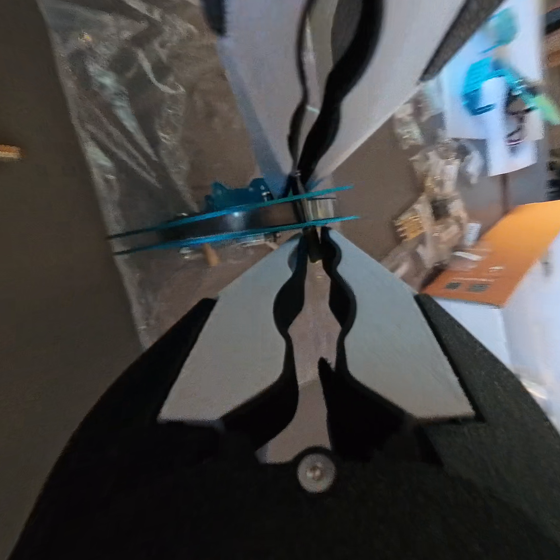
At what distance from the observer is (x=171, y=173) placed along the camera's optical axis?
8.26 inches

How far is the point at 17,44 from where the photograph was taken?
0.560 ft

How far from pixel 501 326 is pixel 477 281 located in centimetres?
5.4

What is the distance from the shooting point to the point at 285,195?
0.132 metres

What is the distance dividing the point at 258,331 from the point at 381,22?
3.40 inches

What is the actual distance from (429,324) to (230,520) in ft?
0.197

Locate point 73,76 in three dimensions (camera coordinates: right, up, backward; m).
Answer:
(-0.108, 0.109, -0.182)

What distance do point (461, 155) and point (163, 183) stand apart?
13.61 inches

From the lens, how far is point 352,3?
106 millimetres

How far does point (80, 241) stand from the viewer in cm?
19.1

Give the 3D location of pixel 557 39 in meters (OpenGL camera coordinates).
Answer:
(1.715, 1.496, -1.737)

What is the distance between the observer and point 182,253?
0.713 feet

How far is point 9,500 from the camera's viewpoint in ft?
0.618

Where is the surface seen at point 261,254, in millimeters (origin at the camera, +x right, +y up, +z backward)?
(-12, 20, -246)

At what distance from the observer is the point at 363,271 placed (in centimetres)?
10.3

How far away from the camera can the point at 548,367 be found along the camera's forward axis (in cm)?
38.4
